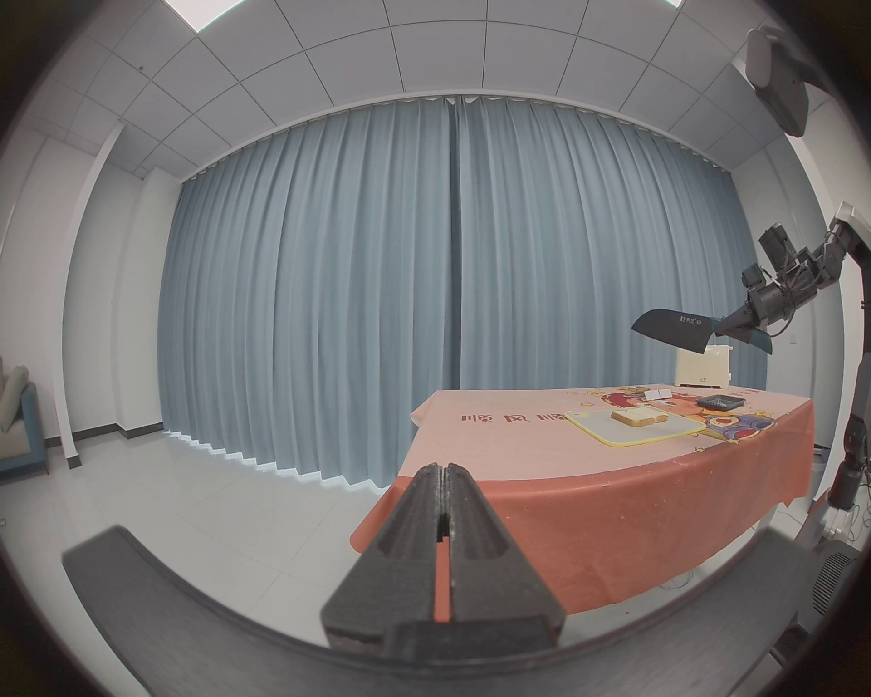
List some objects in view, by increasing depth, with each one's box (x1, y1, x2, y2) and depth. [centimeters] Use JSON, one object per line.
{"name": "bread slice", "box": [612, 406, 668, 427], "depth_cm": 37.4}
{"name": "blue curtain", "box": [158, 98, 755, 486], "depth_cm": 137.2}

